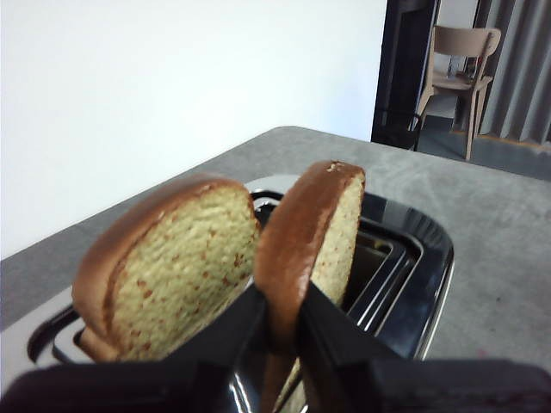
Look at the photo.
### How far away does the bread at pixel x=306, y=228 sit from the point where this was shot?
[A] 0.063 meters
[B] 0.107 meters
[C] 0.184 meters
B

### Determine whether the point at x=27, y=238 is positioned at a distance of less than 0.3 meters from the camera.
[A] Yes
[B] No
B

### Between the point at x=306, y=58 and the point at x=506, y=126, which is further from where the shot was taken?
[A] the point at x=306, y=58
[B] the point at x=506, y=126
B

